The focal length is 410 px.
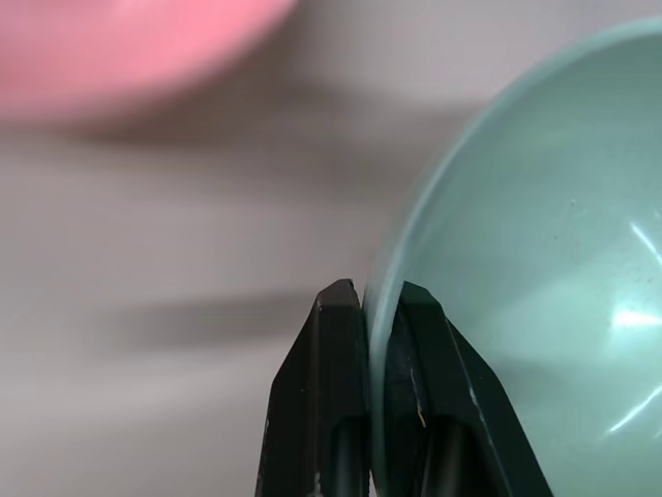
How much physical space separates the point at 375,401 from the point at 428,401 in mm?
11

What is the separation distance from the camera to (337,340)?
0.218ft

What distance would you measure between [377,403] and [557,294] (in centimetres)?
8.2

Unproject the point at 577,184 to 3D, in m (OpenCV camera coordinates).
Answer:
(0.071, -0.018, 0.114)

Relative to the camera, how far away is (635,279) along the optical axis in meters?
0.125

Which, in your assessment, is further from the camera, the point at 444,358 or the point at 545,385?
the point at 545,385

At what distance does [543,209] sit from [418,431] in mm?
80

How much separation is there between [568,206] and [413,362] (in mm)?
80

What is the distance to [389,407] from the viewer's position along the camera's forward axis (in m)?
0.067

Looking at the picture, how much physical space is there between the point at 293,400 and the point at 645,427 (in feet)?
0.428

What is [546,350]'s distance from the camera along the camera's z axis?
0.124 meters

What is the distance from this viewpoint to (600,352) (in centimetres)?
12.6

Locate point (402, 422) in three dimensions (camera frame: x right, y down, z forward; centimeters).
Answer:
(1.2, 2.7, 6.4)

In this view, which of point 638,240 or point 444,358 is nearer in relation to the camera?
point 444,358

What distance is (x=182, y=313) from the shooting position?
0.134 m

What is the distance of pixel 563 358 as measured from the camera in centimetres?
12.5

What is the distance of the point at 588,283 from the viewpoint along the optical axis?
0.124 meters

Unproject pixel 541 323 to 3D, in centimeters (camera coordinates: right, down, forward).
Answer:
(6.5, 2.3, 12.2)

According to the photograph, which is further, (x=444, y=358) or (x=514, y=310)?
(x=514, y=310)

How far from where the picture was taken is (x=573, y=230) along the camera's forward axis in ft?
0.388
